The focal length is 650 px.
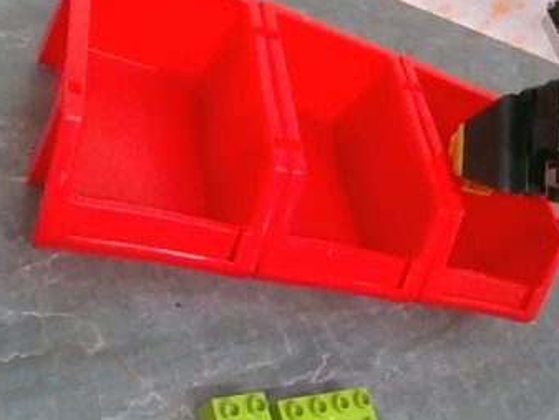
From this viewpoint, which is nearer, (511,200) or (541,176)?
(541,176)

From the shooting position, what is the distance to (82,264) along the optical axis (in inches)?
13.55

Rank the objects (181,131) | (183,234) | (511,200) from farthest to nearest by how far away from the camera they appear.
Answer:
(511,200) → (181,131) → (183,234)

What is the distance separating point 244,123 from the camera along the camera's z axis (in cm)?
38.1

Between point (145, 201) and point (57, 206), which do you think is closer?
point (57, 206)

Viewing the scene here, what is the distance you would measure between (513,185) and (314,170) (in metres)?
0.149

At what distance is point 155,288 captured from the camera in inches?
14.21

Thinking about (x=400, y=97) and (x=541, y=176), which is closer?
(x=541, y=176)

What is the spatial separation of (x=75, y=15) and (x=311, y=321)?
0.223m

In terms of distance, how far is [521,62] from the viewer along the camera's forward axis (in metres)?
0.823

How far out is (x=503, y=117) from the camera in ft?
1.296

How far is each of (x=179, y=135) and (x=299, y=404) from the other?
0.622ft

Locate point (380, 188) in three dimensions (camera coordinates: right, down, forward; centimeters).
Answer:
(6.9, -1.5, 45.1)

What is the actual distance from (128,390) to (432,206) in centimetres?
21.2

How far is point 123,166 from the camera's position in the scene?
39.0 cm

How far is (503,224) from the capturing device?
50.7 cm

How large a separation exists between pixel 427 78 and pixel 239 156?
0.192m

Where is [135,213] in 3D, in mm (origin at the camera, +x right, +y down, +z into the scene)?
(-71, 2, 321)

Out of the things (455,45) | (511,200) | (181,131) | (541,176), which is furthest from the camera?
(455,45)

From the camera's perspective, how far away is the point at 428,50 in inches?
27.55

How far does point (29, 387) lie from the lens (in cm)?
29.5

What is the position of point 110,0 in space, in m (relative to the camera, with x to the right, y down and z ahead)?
(-0.103, -0.127, 0.398)

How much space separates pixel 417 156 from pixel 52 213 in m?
0.236
